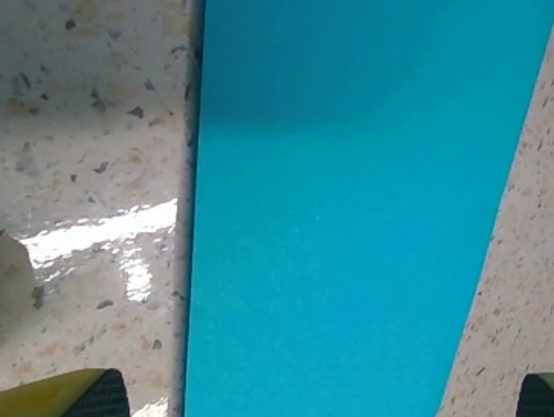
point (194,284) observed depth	5 inches.
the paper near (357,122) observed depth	5 inches.
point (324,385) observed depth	7 inches.
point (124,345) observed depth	5 inches.
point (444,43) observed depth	6 inches.
